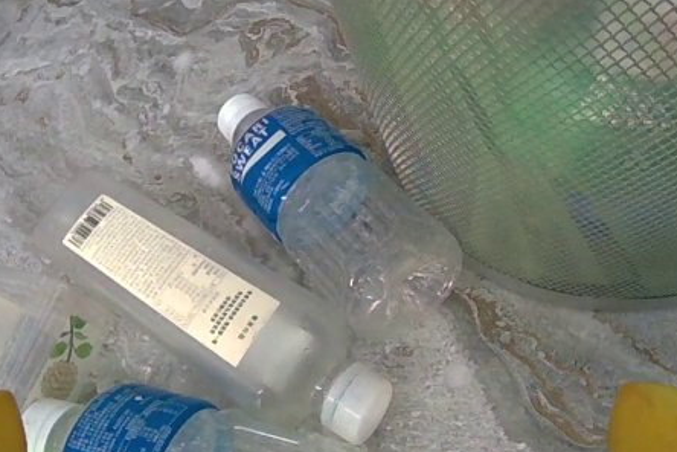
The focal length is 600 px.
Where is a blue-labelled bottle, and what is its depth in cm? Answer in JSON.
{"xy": [368, 248], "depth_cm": 26.5}
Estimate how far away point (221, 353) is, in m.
0.251
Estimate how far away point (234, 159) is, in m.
0.311
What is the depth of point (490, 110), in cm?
17.7
